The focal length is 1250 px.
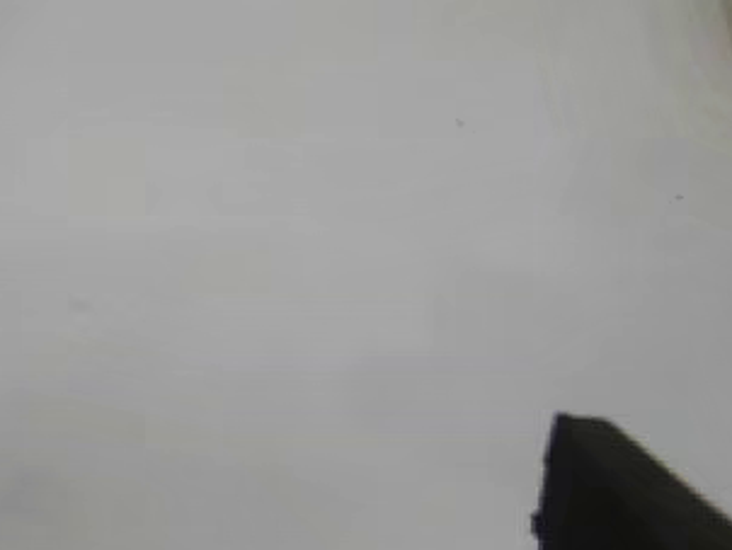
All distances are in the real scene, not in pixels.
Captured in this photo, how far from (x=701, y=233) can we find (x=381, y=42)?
0.132 m

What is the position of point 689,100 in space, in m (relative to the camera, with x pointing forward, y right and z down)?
(0.461, 0.115, -0.063)

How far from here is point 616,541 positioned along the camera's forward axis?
10.2cm

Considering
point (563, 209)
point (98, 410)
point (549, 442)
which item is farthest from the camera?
point (563, 209)

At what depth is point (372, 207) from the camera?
42.3 centimetres

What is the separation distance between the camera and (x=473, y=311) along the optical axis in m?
0.404

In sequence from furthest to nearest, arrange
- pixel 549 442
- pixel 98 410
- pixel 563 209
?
pixel 563 209 > pixel 98 410 > pixel 549 442

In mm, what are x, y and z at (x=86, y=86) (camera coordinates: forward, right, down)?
(441, -101, -68)

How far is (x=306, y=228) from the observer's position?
41.6 cm

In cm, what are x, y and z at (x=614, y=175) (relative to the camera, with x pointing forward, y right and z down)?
(43.9, 8.4, -3.4)

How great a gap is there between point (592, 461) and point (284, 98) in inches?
13.54

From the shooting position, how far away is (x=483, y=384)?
0.390m

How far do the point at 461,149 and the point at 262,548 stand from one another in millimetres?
160

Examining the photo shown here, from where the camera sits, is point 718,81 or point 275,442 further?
point 718,81

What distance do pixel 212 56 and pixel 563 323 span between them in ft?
0.522

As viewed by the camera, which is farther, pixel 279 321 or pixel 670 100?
pixel 670 100

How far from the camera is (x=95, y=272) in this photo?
1.310ft

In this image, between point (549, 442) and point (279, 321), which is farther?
point (279, 321)

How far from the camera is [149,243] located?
16.02 inches

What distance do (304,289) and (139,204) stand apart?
0.210 ft

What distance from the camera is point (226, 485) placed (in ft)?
1.197

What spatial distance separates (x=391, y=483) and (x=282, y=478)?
32mm

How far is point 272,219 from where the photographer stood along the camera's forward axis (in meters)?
0.417
